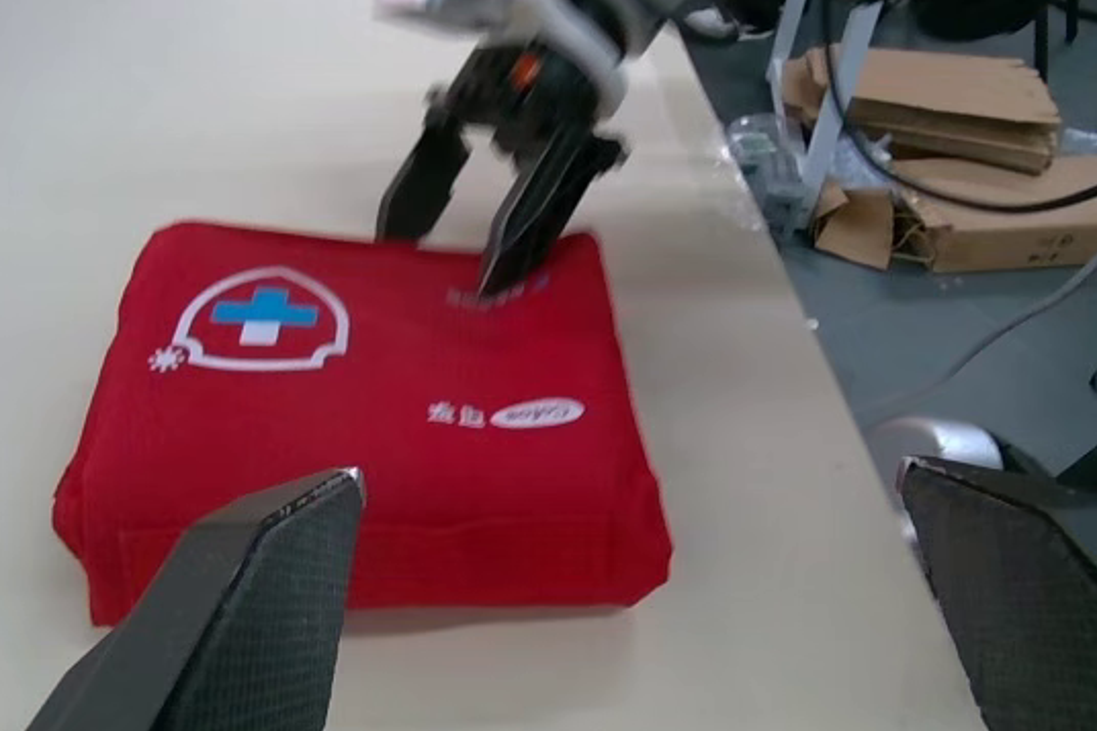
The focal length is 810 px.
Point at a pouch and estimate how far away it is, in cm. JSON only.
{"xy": [365, 414], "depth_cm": 24.7}
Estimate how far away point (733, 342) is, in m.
0.356
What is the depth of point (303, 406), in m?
0.247
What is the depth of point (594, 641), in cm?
26.0
